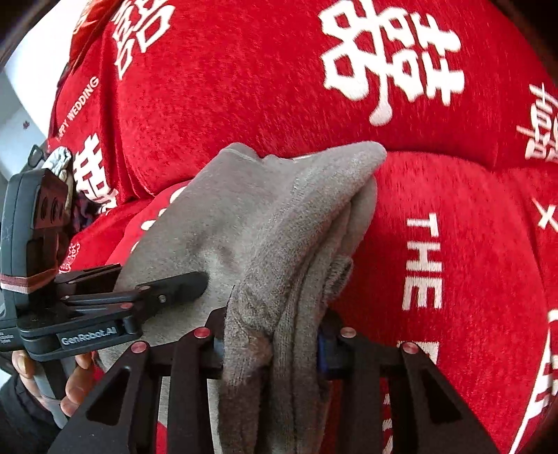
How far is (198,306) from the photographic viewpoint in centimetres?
13.2

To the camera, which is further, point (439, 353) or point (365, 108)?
point (365, 108)

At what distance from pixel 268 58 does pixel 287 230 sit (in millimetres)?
231

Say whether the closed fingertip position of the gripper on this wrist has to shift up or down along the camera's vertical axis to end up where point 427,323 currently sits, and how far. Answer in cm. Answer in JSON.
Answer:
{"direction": "down", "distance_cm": 2.3}

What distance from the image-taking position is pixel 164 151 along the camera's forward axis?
0.342 m

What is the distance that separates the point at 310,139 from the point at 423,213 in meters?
0.174

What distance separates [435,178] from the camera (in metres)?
0.193

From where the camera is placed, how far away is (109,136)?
0.382 metres

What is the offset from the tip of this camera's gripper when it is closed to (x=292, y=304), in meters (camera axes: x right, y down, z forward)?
(0.007, -0.009, -0.041)

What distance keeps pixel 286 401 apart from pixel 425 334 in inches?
4.21

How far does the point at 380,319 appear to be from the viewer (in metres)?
0.130

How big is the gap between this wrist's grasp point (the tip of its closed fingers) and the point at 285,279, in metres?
0.045

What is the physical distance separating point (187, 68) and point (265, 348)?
13.65 inches

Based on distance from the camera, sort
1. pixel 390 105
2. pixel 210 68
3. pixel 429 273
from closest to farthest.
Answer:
pixel 429 273
pixel 390 105
pixel 210 68

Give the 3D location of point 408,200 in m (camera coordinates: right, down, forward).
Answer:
(0.139, -0.039, 0.188)

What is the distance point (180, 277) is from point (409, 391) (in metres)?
0.138

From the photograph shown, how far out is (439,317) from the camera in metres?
0.110

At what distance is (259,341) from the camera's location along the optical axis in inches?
3.01

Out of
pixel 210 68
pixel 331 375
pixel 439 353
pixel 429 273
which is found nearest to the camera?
pixel 331 375

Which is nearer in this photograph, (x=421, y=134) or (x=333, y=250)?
(x=333, y=250)

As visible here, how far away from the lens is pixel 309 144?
276 mm

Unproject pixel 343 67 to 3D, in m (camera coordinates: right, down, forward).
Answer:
(0.077, -0.189, 0.171)

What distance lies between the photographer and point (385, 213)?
18.8 cm

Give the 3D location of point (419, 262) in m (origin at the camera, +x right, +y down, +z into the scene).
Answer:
(0.117, 0.019, 0.143)

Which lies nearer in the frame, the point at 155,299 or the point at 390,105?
the point at 155,299

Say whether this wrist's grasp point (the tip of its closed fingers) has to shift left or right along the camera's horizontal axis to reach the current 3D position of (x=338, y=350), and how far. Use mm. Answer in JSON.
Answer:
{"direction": "right", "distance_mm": 24}

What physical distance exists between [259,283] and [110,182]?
63.7 centimetres
